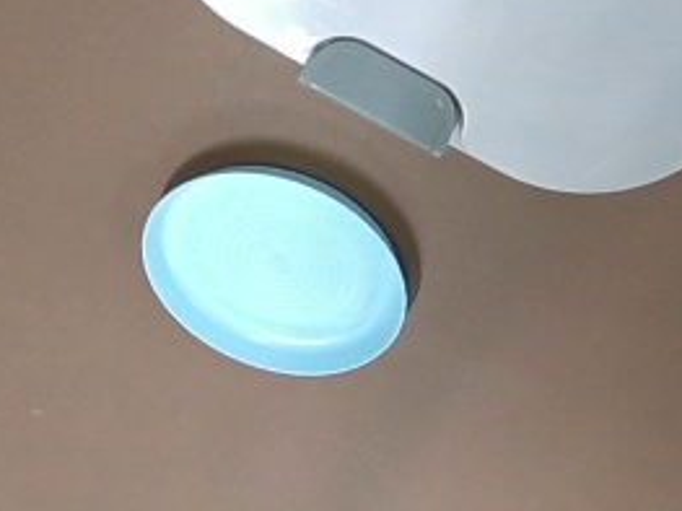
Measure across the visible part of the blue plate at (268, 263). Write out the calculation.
True span ≈ 16.7 cm
Edge pixels: (156, 210), (397, 331)
Apparent span = √((397 − 156)² + (331 − 210)²) = 270 px
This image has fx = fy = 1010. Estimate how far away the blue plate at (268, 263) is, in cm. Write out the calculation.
Depth = focal length × true span / apparent span = 1010 × 16.7 / 270 = 62.5 cm
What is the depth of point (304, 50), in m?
0.409
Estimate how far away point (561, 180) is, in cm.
44.5
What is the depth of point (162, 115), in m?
0.533
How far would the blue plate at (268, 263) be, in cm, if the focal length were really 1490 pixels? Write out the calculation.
Depth = focal length × true span / apparent span = 1490 × 16.7 / 270 = 92.2 cm
